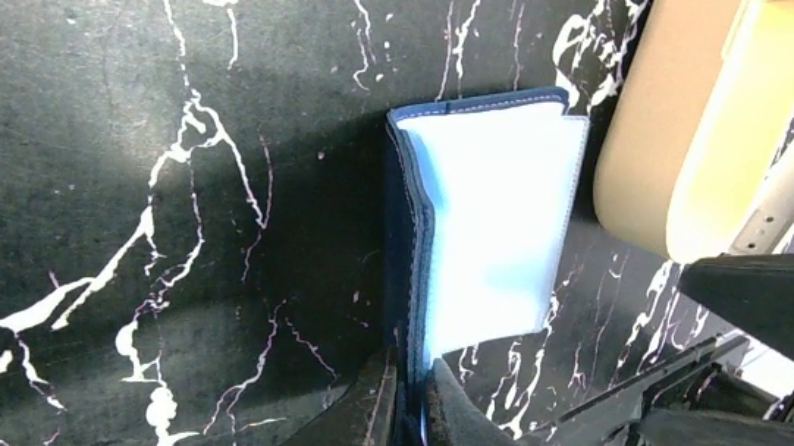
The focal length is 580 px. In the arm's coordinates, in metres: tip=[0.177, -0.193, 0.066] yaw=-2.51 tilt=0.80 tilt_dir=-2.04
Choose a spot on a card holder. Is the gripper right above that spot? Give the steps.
Card holder: pixel (482, 169)
Spot straight below the gripper: (302, 288)
Offset right in the picture ≈ 0.060 m
Offset up in the picture ≈ 0.031 m
Picture right, in the arm's axes = (cos(yaw), sin(yaw)) = (cos(-2.51), sin(-2.51)) = (-0.807, -0.590)
Picture up, in the arm's axes = (-sin(yaw), cos(yaw)) = (0.590, -0.807)
Move = offset right × picture right + offset up × picture up = 0.060 × (-0.807, -0.590) + 0.031 × (0.590, -0.807) = (-0.030, -0.060) m
New position = tip + move = (0.177, -0.193) + (-0.030, -0.060) = (0.147, -0.253) m
Length of the move = √((-0.030)² + (-0.060)²) = 0.067 m
Lined up (within 0.02 m)? 0.067 ≥ 0.02, so no
